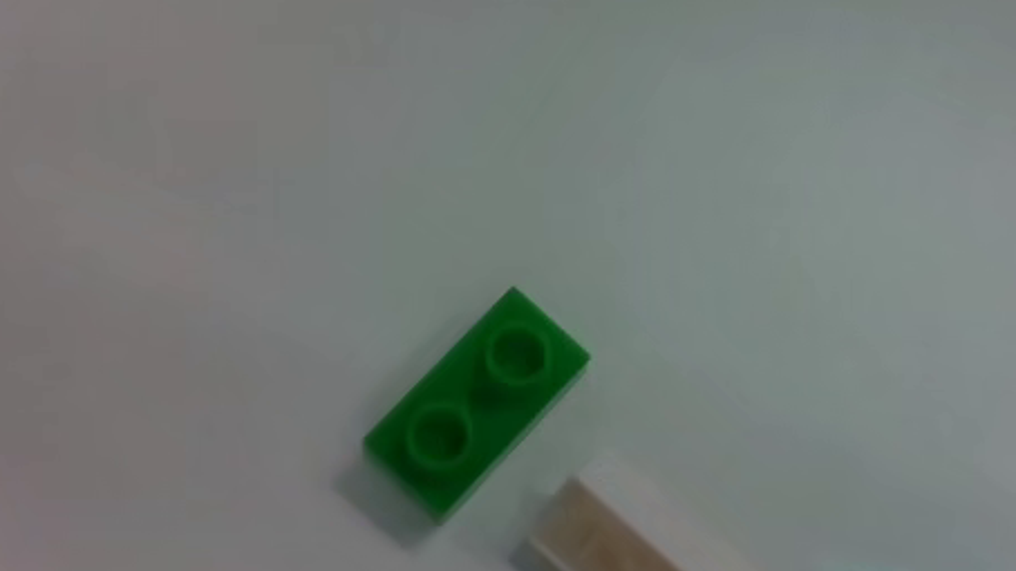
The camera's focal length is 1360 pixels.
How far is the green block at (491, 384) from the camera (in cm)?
18.6
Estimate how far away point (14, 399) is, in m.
0.19
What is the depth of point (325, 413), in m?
0.19
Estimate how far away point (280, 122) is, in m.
0.20
